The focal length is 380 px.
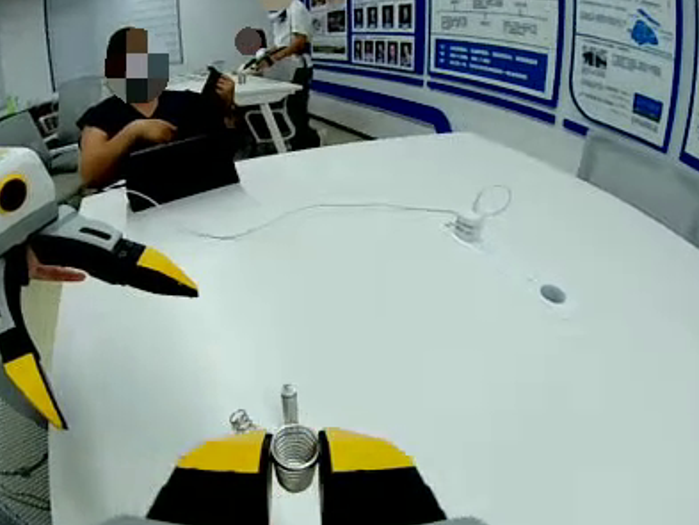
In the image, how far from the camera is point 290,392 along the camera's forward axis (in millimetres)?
253

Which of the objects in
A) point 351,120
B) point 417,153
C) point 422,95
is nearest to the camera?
point 417,153

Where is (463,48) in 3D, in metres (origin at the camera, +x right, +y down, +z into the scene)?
(0.876, -1.525, 2.319)

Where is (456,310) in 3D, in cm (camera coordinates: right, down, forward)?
(12.6, 5.6, 42.4)

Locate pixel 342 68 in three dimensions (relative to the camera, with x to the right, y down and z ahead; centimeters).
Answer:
(-2.5, -212.9, 374.0)

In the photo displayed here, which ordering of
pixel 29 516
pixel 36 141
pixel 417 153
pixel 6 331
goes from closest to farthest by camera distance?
pixel 6 331 → pixel 29 516 → pixel 417 153 → pixel 36 141

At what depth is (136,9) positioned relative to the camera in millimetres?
3112

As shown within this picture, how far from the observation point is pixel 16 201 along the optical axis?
6.44 inches

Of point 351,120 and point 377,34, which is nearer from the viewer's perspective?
point 377,34

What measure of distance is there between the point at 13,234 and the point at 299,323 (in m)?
0.29

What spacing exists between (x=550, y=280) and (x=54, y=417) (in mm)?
566

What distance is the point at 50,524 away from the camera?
19.4 centimetres

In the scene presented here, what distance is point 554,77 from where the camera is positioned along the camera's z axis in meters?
1.82

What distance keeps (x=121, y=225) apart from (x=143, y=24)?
14.162ft

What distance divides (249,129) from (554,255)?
2237 millimetres

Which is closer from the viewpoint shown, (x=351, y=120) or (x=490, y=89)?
(x=490, y=89)

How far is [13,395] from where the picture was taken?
0.24 meters

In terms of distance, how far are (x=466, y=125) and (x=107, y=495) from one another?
9.510ft

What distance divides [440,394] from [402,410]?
4.1 cm

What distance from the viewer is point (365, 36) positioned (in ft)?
10.48

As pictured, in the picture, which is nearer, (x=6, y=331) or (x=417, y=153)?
(x=6, y=331)

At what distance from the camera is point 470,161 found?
3.011ft

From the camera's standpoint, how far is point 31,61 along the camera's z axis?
2.65 meters
